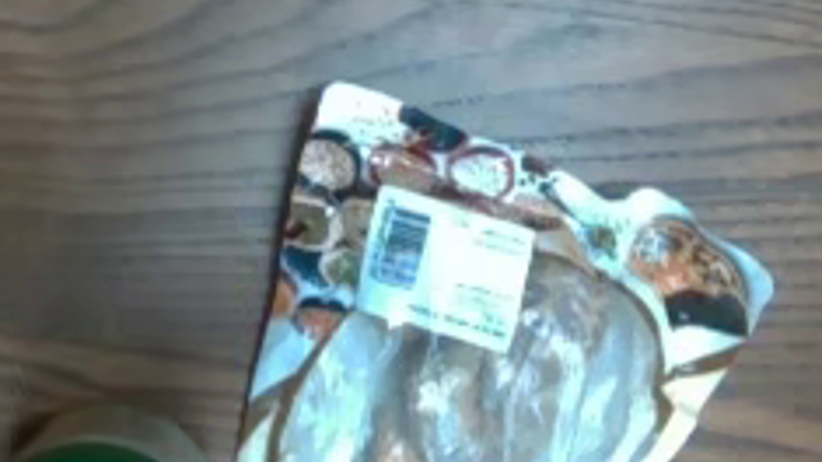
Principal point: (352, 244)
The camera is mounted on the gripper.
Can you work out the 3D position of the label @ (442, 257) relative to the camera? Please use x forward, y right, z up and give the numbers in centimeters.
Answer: (34.0, 2.7, -0.4)
